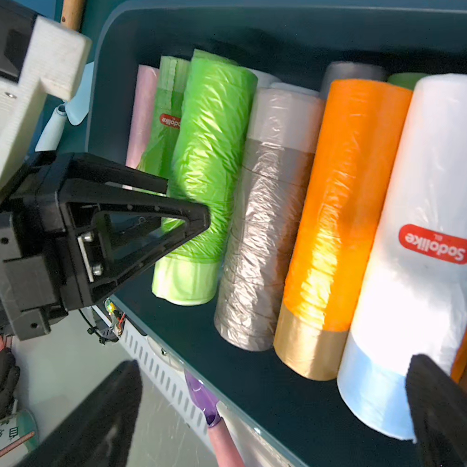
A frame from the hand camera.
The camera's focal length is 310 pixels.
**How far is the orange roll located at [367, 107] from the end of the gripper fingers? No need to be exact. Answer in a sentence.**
Distance from the claw tips to the orange roll located at [367, 107] is estimated at 12 centimeters.

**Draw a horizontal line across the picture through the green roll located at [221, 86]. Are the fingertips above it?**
No.

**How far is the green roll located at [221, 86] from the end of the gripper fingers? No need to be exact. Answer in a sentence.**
Distance from the claw tips to the green roll located at [221, 86] is estimated at 16 centimeters.

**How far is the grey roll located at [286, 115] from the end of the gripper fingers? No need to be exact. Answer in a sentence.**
Distance from the claw tips to the grey roll located at [286, 115] is estimated at 12 centimeters.

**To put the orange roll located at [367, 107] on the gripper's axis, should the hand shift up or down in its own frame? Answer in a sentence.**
In the tool frame, pointing straight at the orange roll located at [367, 107] requires the gripper to move up.

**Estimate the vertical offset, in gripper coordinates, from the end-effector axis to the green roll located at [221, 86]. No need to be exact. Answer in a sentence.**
The gripper's vertical error to the green roll located at [221, 86], expressed in its own frame, is 6 centimeters up.

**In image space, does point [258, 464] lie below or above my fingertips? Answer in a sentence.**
Point [258, 464] appears below the fingertips in the photo.

